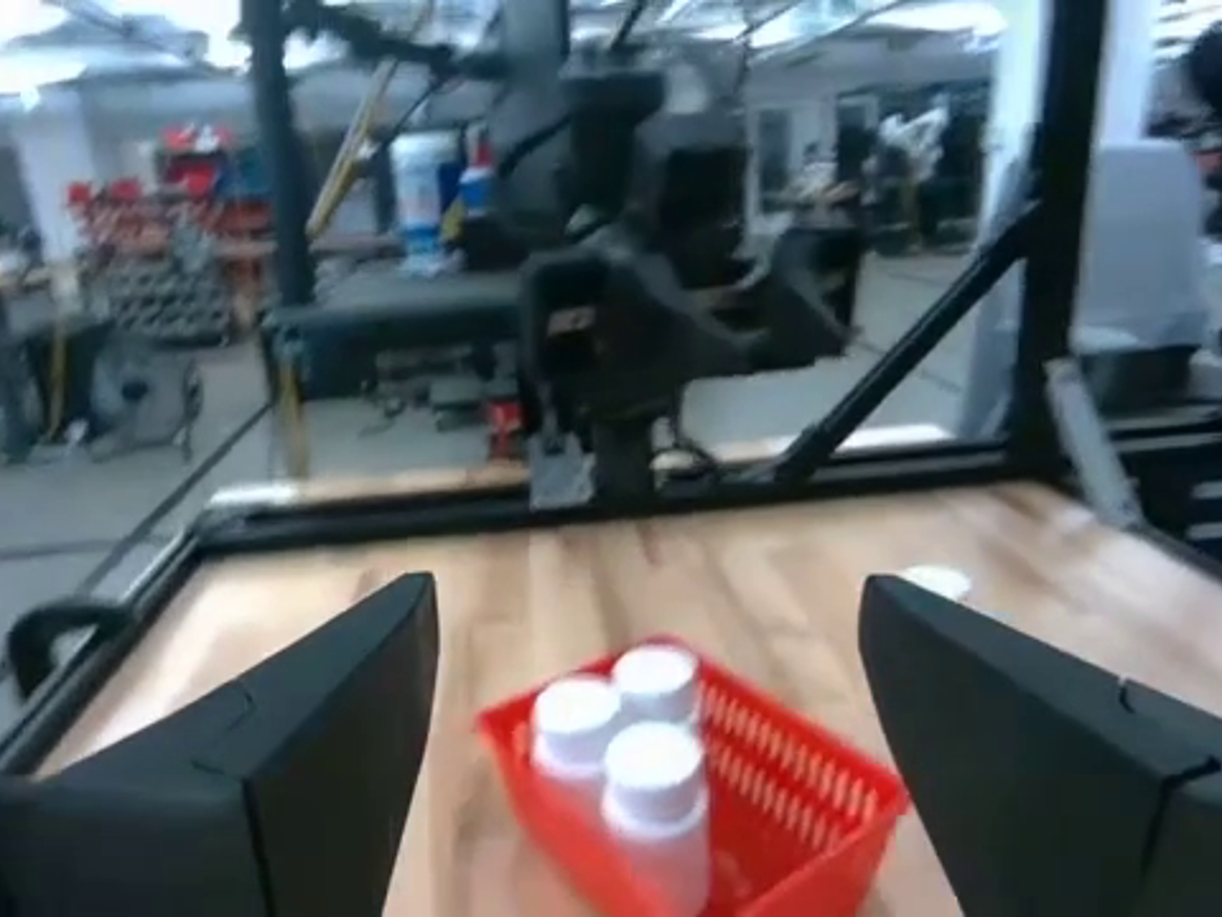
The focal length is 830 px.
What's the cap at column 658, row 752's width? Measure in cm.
Around 3.5 cm

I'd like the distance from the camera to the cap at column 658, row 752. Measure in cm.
Around 31.0 cm

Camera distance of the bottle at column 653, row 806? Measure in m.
Around 0.295 m

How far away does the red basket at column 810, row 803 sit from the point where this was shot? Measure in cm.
Around 34.2 cm

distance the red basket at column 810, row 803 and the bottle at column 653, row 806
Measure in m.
Around 0.086 m

